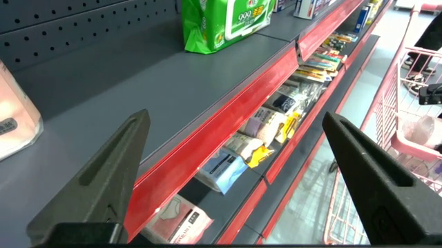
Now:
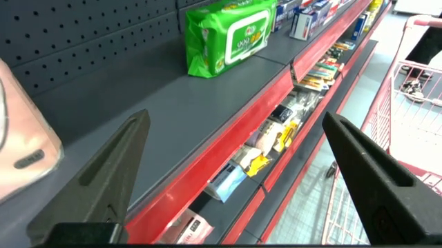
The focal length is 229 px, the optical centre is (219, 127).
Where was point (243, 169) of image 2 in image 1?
[244, 159]
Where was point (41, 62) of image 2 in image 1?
[22, 33]
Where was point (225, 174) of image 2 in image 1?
[225, 165]
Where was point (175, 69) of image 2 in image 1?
[171, 45]
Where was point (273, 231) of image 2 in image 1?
[275, 226]
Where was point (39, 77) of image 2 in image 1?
[20, 50]
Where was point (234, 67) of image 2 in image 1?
[234, 44]
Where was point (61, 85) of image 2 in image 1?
[46, 61]
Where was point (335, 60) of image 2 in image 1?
[337, 53]
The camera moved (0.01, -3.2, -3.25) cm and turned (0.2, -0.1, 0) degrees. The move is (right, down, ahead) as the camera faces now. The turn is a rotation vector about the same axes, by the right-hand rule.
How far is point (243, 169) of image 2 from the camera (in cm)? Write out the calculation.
Same point in image 1: (244, 159)
Lens distortion: small
Without the rotation = (244, 159) rotated by (-0.2, 0.1, 0) degrees = (244, 160)
Parallax in y = 160 - 169 = -9 px, too small to triangulate
Depth ≈ 73.6 cm
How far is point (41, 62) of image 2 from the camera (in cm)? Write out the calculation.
Same point in image 1: (22, 33)
Lens distortion: small
Without the rotation = (22, 33) rotated by (-0.2, 0.1, 0) degrees = (23, 34)
Parallax in y = 34 - 62 = -28 px
Pixels from centre = 34 - 127 = -93 px
Depth = (focal length × move down - pixels from centre × move ahead) / parallax = (229 × (-3.2) - (-93) × (-3.25)) / (-28) = (-732.8 - 302.25) / (-28) = -1035.05 / (-28) = 37.0 cm
